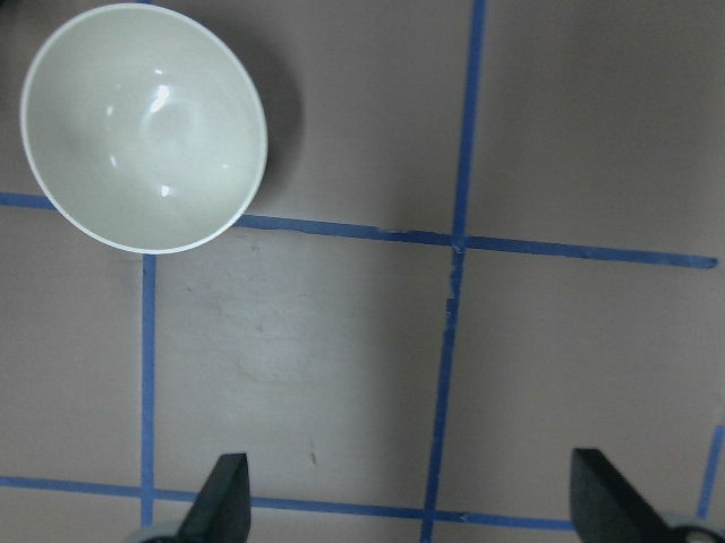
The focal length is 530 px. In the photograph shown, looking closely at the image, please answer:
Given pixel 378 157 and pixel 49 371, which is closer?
pixel 378 157

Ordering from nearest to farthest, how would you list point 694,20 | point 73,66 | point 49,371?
point 73,66
point 694,20
point 49,371

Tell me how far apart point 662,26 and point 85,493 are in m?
0.594

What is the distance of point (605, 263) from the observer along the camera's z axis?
41.8cm

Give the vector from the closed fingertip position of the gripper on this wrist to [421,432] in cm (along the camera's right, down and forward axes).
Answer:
(3.5, 7.8, 28.5)

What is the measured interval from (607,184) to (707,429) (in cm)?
23.3

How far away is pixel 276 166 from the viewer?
0.401 meters

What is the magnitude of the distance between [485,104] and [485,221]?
0.087 m

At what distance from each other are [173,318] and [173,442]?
0.358 ft

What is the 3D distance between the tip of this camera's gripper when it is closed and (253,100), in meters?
0.255

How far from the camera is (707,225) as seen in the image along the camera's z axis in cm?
41.3

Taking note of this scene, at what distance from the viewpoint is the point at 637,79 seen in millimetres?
390

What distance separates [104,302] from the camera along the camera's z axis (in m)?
0.419

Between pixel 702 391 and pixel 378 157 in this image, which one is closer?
pixel 378 157

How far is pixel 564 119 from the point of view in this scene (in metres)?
0.395

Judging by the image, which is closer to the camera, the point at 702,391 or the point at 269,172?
the point at 269,172

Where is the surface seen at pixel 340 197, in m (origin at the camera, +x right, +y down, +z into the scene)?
(-0.019, -0.059, 0.405)

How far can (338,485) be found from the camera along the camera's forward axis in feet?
1.489

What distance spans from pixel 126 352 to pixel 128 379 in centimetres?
2.3

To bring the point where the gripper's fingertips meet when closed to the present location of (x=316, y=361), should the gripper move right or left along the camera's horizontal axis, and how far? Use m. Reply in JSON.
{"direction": "left", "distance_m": 0.053}

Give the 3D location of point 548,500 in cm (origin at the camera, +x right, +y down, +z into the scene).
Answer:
(16.1, 19.9, 46.0)

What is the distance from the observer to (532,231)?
1.352ft

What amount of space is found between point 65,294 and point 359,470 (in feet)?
0.922

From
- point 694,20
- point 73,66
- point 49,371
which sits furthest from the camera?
point 49,371

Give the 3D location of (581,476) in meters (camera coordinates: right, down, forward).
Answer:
(0.057, 0.053, 0.137)

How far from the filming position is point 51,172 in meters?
0.355

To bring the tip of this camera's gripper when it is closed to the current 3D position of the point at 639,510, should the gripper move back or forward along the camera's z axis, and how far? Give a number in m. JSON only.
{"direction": "back", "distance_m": 0.048}
